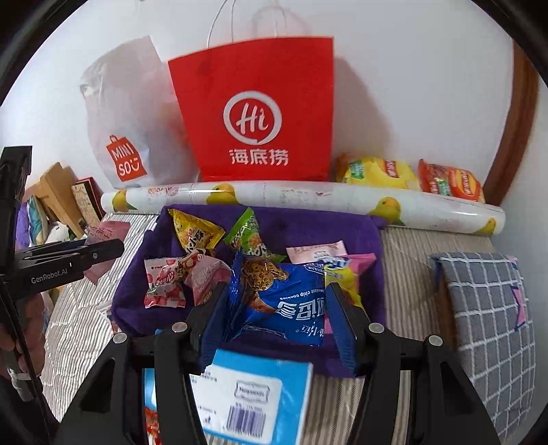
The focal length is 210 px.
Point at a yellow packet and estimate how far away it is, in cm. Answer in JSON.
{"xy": [195, 232], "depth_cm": 28.9}
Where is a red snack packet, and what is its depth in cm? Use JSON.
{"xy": [440, 179], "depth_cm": 32.4}
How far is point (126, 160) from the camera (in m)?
0.308
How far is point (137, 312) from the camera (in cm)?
21.0
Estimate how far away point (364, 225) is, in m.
0.279
